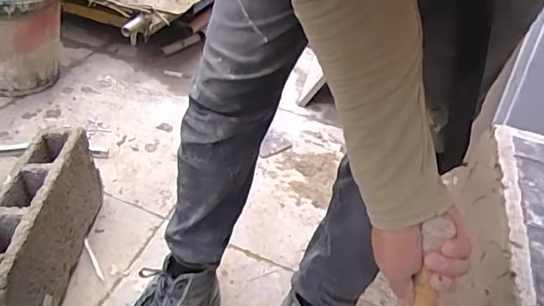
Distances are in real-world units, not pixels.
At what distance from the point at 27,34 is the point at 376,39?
1167 millimetres

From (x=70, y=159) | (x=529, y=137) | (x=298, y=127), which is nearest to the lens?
(x=70, y=159)

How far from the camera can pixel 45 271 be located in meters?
0.78

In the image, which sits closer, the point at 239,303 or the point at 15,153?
the point at 239,303

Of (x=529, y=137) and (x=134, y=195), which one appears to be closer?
(x=529, y=137)

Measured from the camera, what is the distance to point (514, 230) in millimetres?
752

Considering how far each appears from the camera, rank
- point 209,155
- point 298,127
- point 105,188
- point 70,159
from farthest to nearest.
point 298,127 → point 105,188 → point 70,159 → point 209,155

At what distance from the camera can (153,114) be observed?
141.1cm

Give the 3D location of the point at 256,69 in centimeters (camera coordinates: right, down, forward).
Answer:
(-1.9, -9.9, 56.4)

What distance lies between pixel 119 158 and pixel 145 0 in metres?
0.66

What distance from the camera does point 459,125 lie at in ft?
1.86

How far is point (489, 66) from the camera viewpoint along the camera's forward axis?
0.55 metres

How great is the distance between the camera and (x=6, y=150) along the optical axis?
1.16 metres

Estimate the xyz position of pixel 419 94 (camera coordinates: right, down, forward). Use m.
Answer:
(0.134, -0.054, 0.460)

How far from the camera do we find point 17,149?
1184 millimetres

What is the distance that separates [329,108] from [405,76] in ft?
3.94

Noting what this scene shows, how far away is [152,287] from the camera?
30.90 inches

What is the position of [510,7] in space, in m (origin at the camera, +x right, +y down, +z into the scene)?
(0.238, -0.148, 0.510)

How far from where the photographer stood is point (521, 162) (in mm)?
894

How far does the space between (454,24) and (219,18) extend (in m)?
0.25

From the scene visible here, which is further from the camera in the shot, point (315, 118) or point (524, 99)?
point (315, 118)

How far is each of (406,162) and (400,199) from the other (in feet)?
0.13

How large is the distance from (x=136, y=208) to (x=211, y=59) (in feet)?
2.06
